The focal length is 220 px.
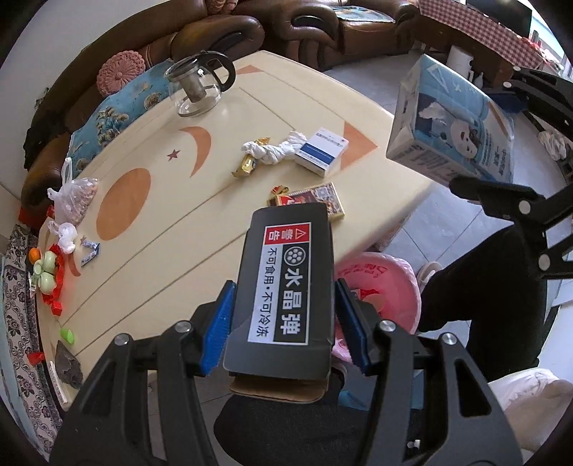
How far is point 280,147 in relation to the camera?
1.226 feet

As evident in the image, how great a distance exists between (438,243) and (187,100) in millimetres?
990

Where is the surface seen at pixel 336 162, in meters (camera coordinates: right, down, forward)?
(0.087, -0.121, 0.370)

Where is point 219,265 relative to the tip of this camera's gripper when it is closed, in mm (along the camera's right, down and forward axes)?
(-103, 19, 196)

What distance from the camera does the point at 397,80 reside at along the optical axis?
118.8cm

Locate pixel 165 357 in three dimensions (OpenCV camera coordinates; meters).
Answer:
(-0.041, 0.043, 0.057)

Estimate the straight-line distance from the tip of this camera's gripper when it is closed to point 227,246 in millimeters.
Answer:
226

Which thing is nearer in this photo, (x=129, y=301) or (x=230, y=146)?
(x=129, y=301)

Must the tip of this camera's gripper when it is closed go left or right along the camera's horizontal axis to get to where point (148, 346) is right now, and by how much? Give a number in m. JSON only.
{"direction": "left", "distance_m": 0.055}

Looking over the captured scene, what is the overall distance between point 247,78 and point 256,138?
0.31 m

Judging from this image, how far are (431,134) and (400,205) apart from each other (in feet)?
0.88

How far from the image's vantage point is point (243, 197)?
1.211 feet

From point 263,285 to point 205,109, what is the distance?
1.803ft

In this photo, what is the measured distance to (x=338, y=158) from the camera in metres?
0.37

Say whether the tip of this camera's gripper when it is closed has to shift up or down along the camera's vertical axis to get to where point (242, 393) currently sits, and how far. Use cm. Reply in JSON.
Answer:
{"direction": "down", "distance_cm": 4.0}

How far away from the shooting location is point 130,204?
41.5cm

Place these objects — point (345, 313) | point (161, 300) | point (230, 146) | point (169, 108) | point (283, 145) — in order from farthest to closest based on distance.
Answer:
point (169, 108) > point (230, 146) > point (283, 145) > point (161, 300) > point (345, 313)

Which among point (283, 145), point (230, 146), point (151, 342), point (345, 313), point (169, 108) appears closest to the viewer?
point (151, 342)

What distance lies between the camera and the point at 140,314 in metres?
0.31

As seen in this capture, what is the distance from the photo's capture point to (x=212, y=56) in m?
0.40

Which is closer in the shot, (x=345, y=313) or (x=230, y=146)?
(x=345, y=313)

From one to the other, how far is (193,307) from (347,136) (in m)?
0.41

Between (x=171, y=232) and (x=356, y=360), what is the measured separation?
0.38 meters

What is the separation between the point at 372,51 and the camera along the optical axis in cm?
122.4

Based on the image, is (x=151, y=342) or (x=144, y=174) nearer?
(x=151, y=342)

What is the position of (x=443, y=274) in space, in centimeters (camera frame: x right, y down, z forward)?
(42.8, 12.1, 48.5)

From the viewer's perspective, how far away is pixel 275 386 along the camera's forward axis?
0.08m
